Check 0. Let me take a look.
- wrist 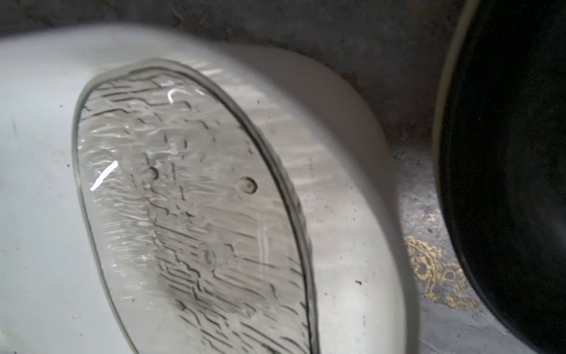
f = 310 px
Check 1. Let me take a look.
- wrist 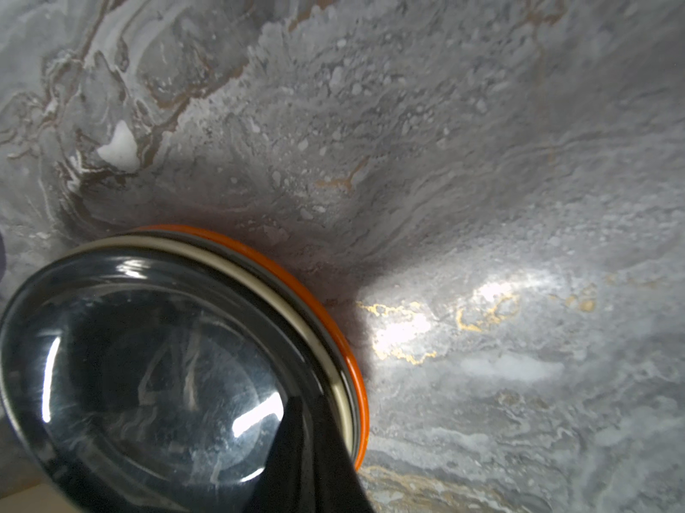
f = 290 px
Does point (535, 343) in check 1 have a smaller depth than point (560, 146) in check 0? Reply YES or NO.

NO

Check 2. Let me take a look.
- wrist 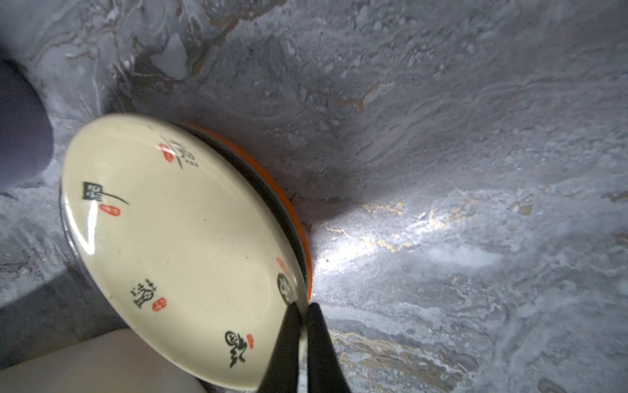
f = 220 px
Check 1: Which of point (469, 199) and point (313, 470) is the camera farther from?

point (469, 199)

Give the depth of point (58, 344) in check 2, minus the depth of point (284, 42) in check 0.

11.5 centimeters

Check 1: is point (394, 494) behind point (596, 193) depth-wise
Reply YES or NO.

YES

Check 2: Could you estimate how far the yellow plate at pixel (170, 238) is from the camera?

13.1 centimeters

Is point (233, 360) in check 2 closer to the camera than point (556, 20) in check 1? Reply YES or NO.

NO

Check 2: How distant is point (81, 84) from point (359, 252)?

18.8 centimeters

